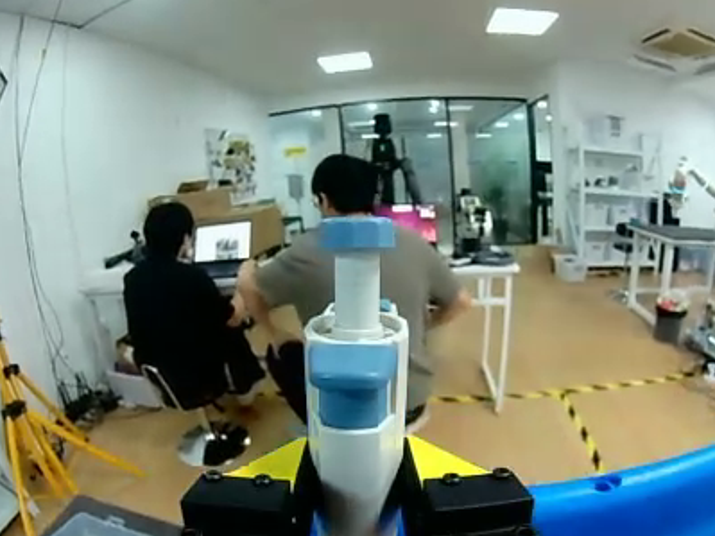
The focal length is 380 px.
If you measured straight from the surface at (445, 533) to the surface at (206, 108) with a ruler, what would you get?
[A] 444 cm [B] 281 cm [C] 701 cm
A
For my depth test, please say which of the surface at (484, 99) and the surface at (590, 167) is the farther object.
[A] the surface at (590, 167) [B] the surface at (484, 99)
B
Depth estimate for the surface at (581, 69), please.
[A] 349 cm [B] 208 cm
A
